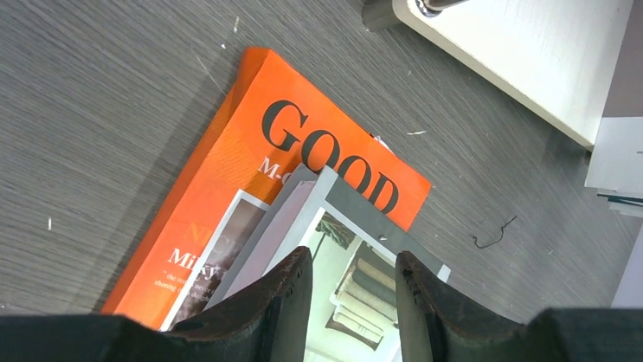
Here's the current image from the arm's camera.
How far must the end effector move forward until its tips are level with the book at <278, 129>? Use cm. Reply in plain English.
11.7 centimetres ahead.
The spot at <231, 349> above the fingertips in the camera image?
No.
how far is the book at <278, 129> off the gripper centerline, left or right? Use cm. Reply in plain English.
Just about 5.0 centimetres left.
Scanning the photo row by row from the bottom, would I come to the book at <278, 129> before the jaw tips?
No.
